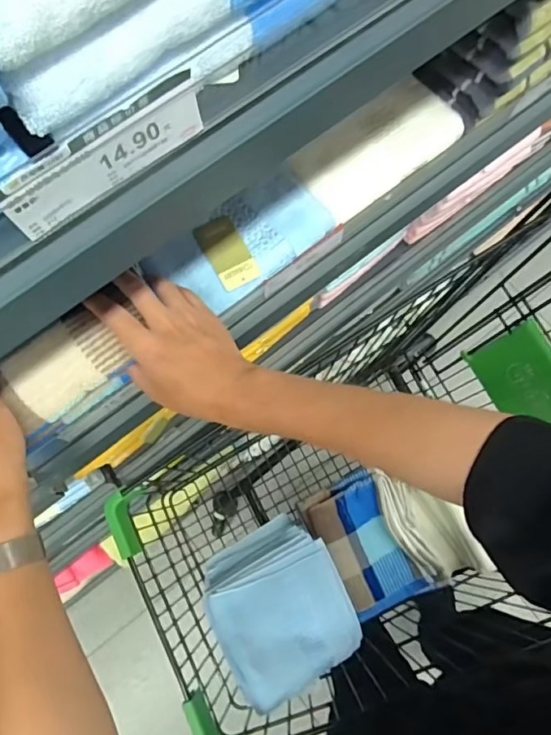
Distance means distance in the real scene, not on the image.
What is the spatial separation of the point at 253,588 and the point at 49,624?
1.412 ft

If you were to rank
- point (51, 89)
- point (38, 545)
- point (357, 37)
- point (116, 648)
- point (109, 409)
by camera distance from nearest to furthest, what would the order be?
point (51, 89), point (357, 37), point (38, 545), point (109, 409), point (116, 648)

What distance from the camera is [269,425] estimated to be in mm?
376

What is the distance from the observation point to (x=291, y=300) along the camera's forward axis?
21.35 inches

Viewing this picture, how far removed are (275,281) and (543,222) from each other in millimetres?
452

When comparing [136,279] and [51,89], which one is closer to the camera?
[51,89]

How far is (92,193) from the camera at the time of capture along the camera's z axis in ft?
0.771

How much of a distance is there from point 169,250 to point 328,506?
0.570 m

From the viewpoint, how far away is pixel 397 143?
20.73 inches

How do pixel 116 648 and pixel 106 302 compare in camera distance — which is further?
pixel 116 648

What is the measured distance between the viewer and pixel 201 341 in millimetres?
400

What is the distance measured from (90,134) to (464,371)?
2.898 ft

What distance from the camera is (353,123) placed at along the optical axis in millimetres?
532

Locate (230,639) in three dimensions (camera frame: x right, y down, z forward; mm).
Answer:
(-63, 380, 703)

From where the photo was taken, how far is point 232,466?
100.5 centimetres

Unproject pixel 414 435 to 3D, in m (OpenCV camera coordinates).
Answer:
(0.094, 0.046, 0.343)

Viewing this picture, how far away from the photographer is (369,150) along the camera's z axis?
0.527m

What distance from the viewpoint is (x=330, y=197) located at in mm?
520

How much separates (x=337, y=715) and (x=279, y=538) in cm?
29.0

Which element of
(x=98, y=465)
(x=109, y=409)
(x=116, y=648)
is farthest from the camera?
(x=116, y=648)

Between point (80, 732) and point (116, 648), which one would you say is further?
point (116, 648)

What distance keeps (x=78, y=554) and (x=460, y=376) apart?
0.898 m

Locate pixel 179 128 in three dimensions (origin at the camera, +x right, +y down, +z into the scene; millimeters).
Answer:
(-46, -114, 237)
